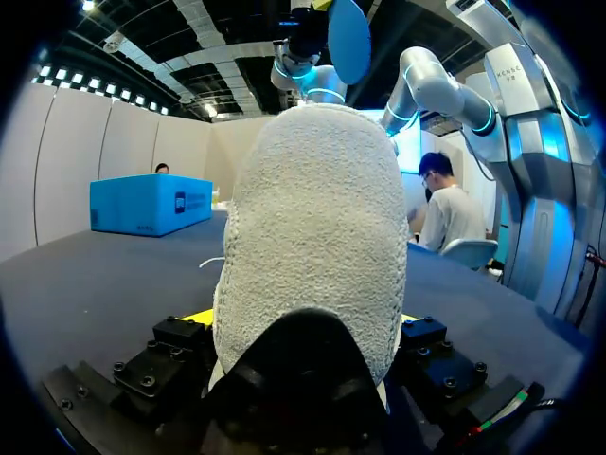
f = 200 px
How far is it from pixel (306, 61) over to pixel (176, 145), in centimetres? about 247 cm
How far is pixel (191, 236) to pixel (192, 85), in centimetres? about 560 cm
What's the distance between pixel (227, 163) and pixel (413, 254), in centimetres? about 256 cm
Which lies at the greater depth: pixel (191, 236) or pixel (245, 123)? pixel (245, 123)
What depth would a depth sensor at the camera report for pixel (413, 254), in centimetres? about 39 cm
